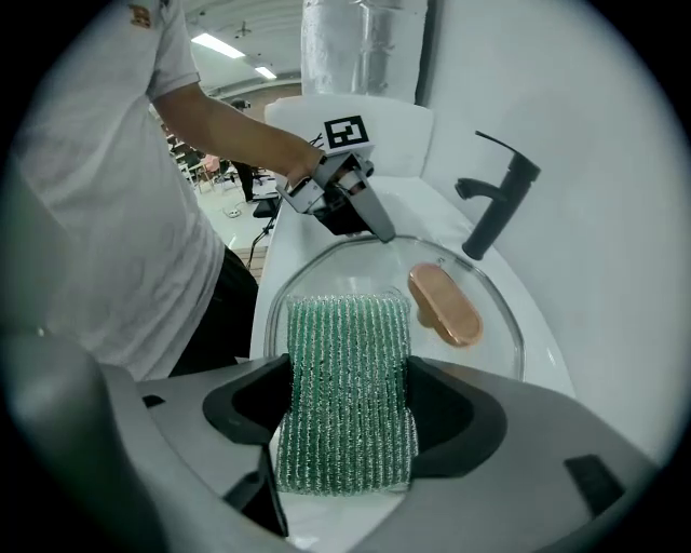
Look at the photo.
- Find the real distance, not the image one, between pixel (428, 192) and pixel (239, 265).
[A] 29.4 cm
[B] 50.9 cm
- [B]
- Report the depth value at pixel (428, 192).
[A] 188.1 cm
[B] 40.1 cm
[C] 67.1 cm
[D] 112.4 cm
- [B]
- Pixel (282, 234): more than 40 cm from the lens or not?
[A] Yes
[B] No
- [B]
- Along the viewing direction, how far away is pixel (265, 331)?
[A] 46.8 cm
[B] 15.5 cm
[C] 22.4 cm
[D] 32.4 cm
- [B]
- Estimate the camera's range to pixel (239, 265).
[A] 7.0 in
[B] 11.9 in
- [B]
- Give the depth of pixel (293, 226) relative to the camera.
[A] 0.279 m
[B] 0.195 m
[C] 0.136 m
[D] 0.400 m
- [A]
